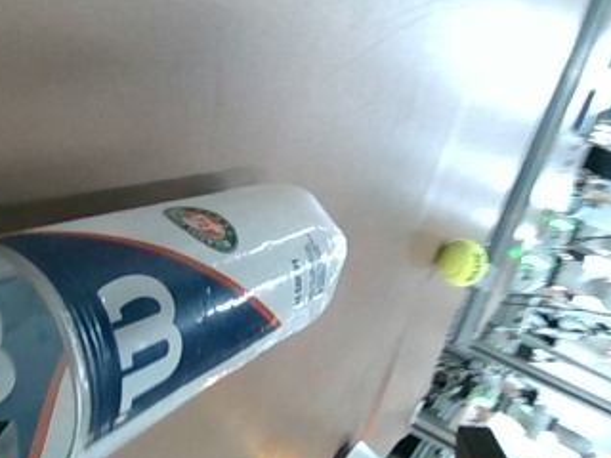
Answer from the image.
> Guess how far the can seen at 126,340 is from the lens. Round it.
21 centimetres
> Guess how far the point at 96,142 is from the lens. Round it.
27 centimetres
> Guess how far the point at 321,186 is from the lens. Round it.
52 centimetres
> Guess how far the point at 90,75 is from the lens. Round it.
25 centimetres
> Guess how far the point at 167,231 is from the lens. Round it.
25 centimetres
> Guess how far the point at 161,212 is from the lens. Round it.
27 centimetres
